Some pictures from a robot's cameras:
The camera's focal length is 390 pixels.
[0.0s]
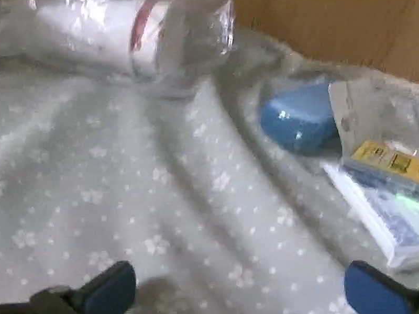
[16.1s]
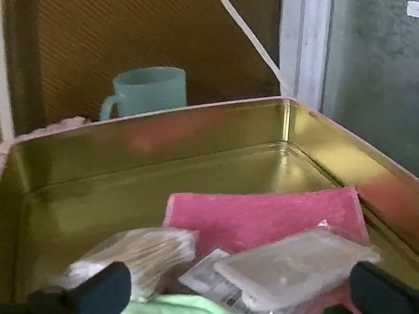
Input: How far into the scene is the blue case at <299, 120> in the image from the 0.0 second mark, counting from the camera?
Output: 28.3 centimetres
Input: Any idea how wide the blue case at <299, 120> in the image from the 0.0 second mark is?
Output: 5.5 centimetres
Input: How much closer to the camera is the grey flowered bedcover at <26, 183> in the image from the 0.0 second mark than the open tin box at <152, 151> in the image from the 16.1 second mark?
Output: 20.1 centimetres
